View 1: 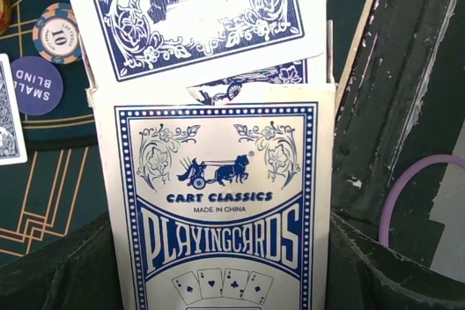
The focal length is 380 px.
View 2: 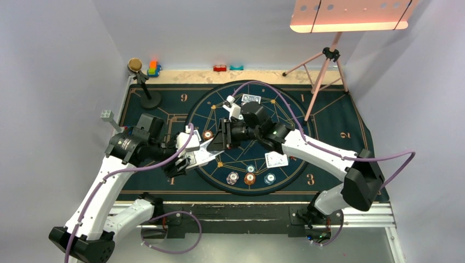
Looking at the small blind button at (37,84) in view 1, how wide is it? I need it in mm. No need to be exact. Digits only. 39
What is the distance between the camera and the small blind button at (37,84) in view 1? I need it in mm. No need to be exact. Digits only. 301
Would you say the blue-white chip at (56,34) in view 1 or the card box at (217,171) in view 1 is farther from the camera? blue-white chip
